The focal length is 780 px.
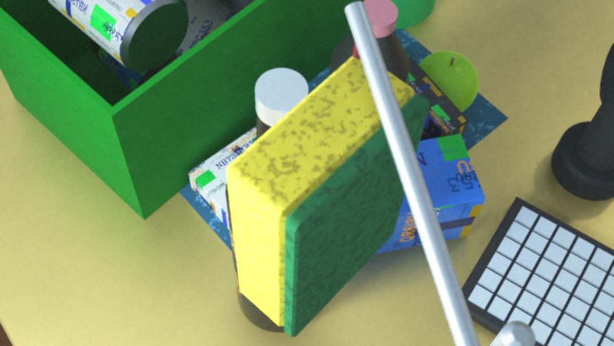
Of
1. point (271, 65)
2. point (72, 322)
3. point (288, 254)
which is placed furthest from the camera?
point (271, 65)

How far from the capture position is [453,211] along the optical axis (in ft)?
2.214

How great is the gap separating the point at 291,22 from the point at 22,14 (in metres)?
0.250

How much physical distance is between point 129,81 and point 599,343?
1.553 ft

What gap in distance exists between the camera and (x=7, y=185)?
0.742 m

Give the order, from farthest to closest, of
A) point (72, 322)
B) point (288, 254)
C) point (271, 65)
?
point (271, 65), point (72, 322), point (288, 254)

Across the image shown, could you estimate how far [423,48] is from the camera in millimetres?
844

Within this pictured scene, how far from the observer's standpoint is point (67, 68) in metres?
0.603

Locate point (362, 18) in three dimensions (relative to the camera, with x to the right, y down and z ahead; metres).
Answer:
(0.018, -0.051, 0.259)

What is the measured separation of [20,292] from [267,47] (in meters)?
0.308

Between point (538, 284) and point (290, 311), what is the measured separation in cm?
44.5

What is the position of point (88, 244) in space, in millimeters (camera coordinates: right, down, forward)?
(-200, 66, 714)

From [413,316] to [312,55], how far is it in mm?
276

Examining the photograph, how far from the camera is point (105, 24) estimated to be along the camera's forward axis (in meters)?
0.631

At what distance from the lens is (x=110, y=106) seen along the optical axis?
1.922 feet

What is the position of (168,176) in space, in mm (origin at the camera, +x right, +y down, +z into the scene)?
(-126, 3, 709)

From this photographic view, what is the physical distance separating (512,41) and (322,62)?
0.216m

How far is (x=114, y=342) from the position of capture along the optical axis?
66.8 centimetres

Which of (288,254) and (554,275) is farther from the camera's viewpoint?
(554,275)

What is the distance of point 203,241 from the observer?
2.359ft

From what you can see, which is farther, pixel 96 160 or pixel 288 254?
pixel 96 160

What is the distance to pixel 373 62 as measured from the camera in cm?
25.4
